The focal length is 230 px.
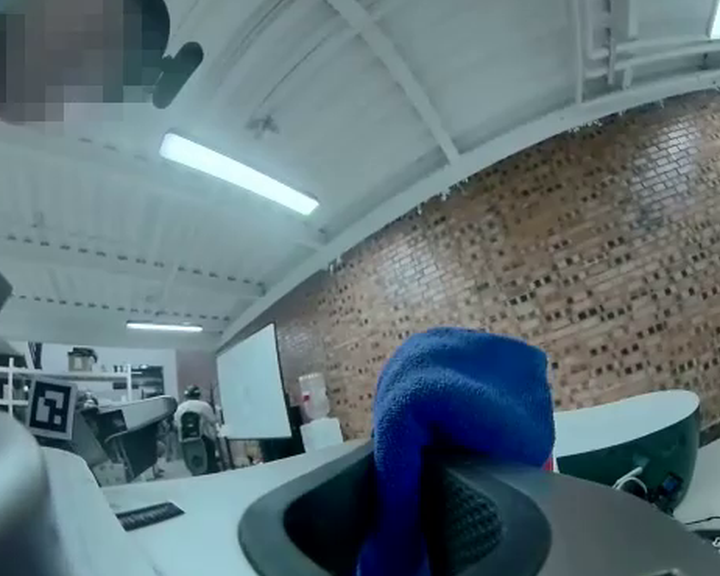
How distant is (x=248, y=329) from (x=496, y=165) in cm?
466.1

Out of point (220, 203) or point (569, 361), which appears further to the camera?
point (220, 203)

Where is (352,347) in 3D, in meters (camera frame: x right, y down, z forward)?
(-0.086, 0.655, 2.527)

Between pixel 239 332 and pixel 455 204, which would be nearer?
pixel 455 204

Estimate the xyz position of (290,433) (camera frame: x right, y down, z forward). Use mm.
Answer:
(-601, 1164, 1689)

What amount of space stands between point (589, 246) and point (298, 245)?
3479mm

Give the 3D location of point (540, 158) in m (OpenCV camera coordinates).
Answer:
(1.533, -1.229, 1.635)

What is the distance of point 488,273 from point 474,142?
5.184ft

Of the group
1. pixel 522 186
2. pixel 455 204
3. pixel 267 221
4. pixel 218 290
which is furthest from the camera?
pixel 218 290

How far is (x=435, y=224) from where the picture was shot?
2181 millimetres

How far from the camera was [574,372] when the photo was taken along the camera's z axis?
1.149 meters

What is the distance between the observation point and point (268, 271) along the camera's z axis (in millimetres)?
4046

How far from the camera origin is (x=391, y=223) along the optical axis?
2.549 meters

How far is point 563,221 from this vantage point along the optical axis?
4.672ft

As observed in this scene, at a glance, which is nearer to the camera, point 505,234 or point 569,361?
point 569,361

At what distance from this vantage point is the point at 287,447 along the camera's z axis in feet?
7.846

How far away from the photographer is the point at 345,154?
228.9 centimetres

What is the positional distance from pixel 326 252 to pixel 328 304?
0.716 m

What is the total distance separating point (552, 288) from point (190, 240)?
13.287 ft

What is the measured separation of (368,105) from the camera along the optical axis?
1847 millimetres

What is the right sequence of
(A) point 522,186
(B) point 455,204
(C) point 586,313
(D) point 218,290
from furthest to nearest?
(D) point 218,290, (B) point 455,204, (A) point 522,186, (C) point 586,313

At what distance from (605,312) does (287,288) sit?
149.75 inches

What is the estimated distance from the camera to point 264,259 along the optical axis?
3.721m
